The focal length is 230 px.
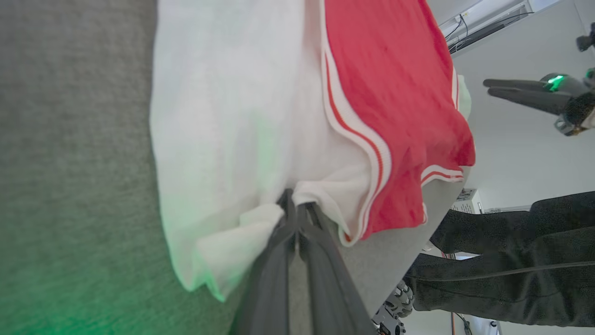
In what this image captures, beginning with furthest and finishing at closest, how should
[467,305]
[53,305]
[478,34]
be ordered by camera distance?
[478,34]
[467,305]
[53,305]

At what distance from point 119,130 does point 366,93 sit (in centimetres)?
13.7

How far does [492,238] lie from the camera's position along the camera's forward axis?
2.220 feet

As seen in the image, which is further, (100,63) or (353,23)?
(353,23)

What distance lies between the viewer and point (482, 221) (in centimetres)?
72.5

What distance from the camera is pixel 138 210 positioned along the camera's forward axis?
75 mm

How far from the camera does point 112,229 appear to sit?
70mm

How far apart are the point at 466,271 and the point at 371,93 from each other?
622 mm

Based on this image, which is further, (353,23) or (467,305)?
(467,305)

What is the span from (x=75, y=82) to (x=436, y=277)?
752 mm

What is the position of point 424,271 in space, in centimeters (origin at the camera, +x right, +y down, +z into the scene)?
(35.3, 30.0, 61.8)

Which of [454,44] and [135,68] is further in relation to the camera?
[454,44]

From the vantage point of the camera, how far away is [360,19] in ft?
0.562

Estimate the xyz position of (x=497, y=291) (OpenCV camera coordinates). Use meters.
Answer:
(0.442, 0.286, 0.479)

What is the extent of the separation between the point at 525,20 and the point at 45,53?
155.9cm

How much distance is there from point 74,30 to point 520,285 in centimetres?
71.8

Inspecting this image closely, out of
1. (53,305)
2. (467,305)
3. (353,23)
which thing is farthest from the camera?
(467,305)

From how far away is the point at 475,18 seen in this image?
1.075m

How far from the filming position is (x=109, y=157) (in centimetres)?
7.1

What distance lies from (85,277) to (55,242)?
1.3cm

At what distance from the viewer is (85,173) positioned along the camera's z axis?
0.065m

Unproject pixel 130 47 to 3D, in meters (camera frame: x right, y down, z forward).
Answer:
(-0.057, -0.039, 0.077)

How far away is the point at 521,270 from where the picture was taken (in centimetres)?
45.3
